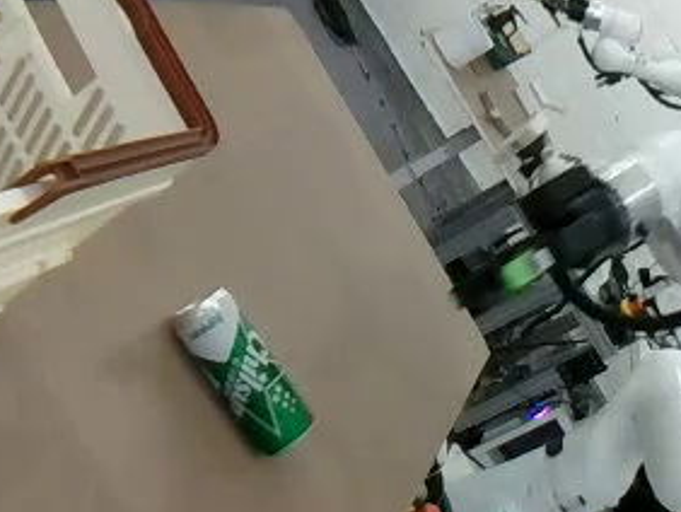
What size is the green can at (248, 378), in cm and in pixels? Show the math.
Actual size ≈ 13.5 cm
Edges: (196, 302), (293, 443)
Size in the image = √((293 - 196)² + (443 - 302)²) = 171 px
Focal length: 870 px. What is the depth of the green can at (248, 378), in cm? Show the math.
Depth = focal length · actual size / size in the image = 870 · 13.5 / 171 = 68.7 cm
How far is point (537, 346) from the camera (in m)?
3.125
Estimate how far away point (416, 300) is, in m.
1.127
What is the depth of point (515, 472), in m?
1.159
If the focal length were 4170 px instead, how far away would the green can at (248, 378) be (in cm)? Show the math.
Depth = focal length · actual size / size in the image = 4170 · 13.5 / 171 = 329.2 cm
